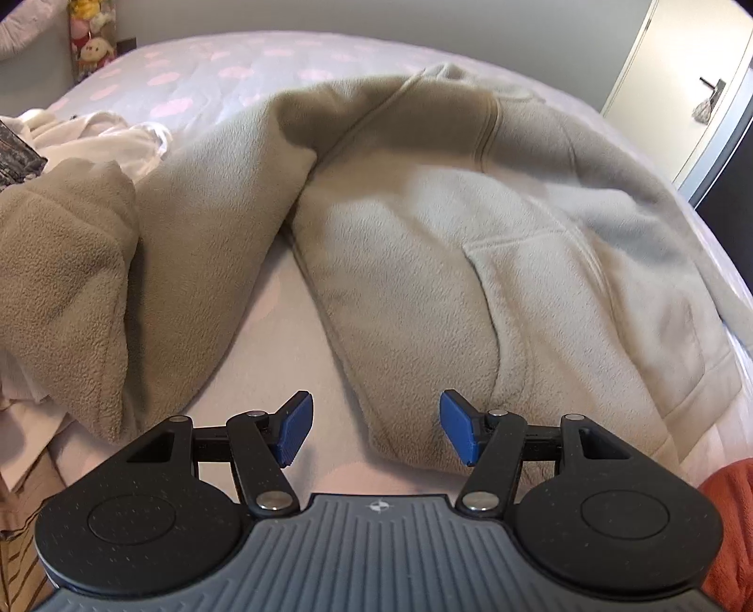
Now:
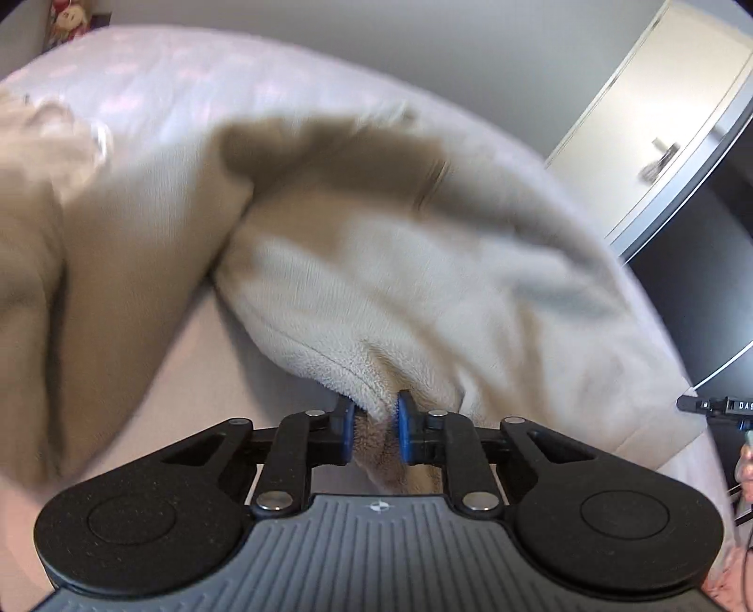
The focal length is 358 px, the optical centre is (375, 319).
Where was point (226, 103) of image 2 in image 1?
[274, 90]
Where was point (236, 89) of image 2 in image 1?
[281, 77]
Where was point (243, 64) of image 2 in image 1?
[283, 56]
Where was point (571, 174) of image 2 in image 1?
[627, 124]
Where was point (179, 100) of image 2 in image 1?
[228, 94]
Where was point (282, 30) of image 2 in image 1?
[312, 22]
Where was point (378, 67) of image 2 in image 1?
[417, 42]
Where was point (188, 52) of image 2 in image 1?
[225, 54]
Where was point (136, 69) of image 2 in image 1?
[178, 77]
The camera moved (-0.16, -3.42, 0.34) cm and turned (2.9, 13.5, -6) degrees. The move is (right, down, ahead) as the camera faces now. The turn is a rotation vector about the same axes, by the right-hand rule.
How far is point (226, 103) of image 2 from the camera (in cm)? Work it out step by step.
Same point in image 1: (274, 90)
Lens distortion: too large to triangulate
Depth by eye ~ 44.0 cm
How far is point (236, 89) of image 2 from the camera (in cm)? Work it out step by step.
Same point in image 1: (281, 77)
Lens distortion: too large to triangulate
Depth by eye ~ 48.5 cm
